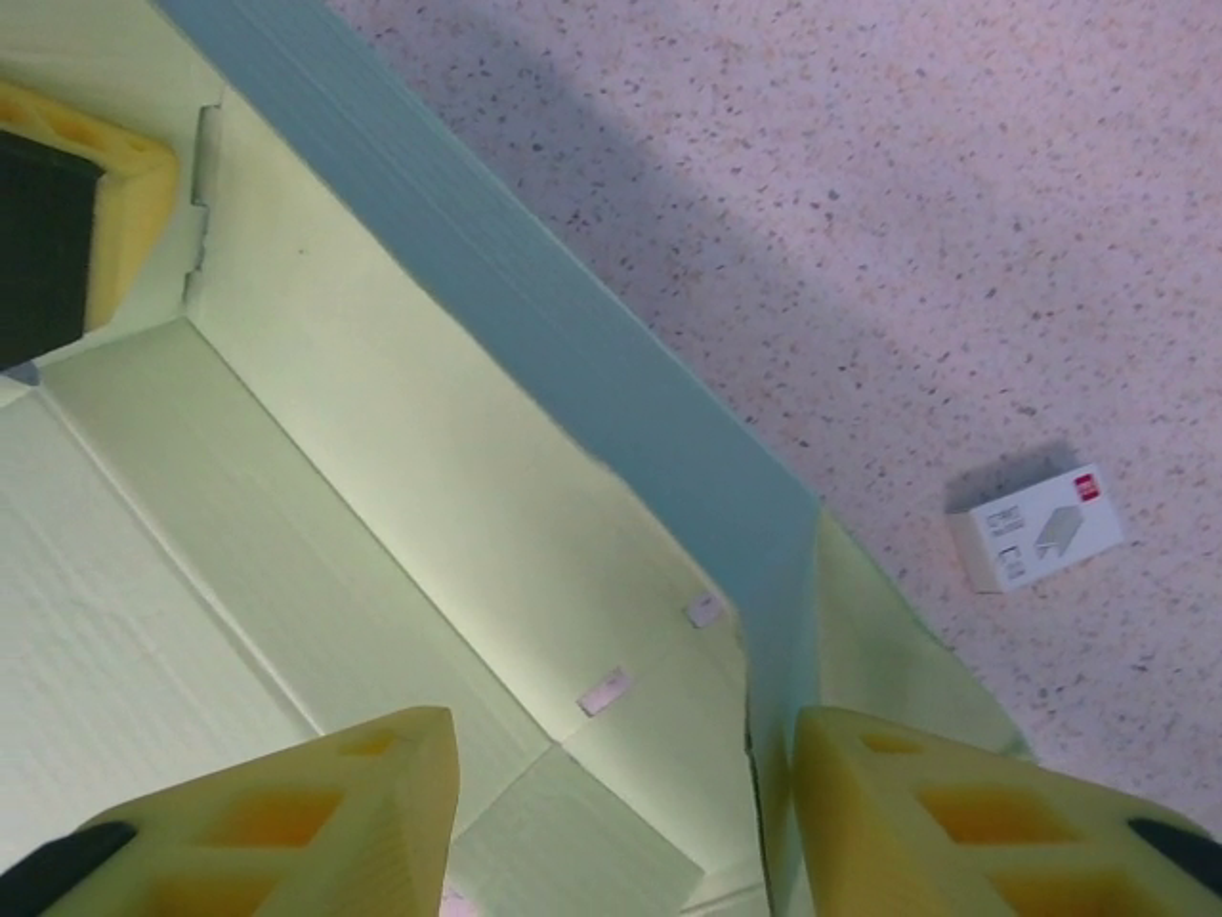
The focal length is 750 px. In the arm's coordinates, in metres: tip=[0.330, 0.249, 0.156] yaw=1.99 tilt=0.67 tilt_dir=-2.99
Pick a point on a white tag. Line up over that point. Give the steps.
White tag: at (1041, 522)
Going straight down, the gripper lands at: (555, 685)
Offset right in the picture ≈ 0.174 m
Offset up in the picture ≈ 0.043 m
Picture right, in the arm's axes = (cos(yaw), sin(yaw)) = (cos(1.99), sin(1.99)) = (-0.407, 0.913)
Picture up, in the arm's axes = (-sin(yaw), cos(yaw)) = (-0.913, -0.407)
Move = offset right × picture right + offset up × picture up = 0.174 × (-0.407, 0.913) + 0.043 × (-0.913, -0.407) = (-0.110, 0.141) m
Goal = tip + move = (0.330, 0.249) + (-0.110, 0.141) = (0.220, 0.390) m
Distance to move = √((-0.110)² + 0.141²) = 0.179 m
Lined up before moving (within 0.02 m)? 0.179 ≥ 0.02, so no
